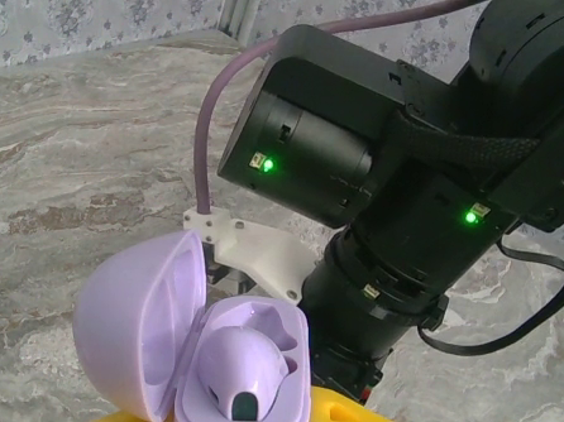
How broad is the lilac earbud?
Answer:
1.3 cm
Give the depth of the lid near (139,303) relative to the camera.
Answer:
6.8 cm
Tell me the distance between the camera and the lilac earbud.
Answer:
7.0 cm
